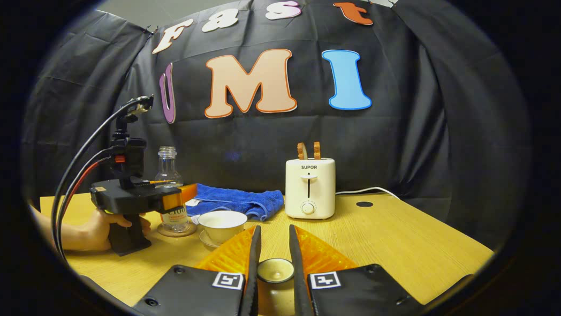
Of the toaster near (309, 189) and the open teacup near (222, 224), is the latter farther from the camera?
no

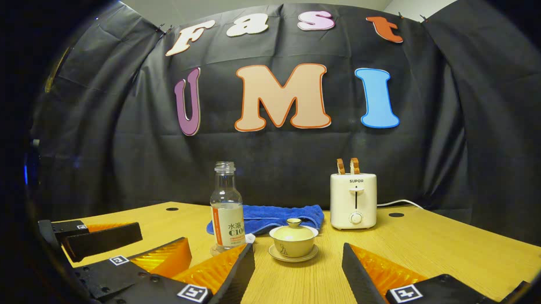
Of the teacup near (293, 240) and the bottle near (227, 208), is the latter farther from the camera?
yes

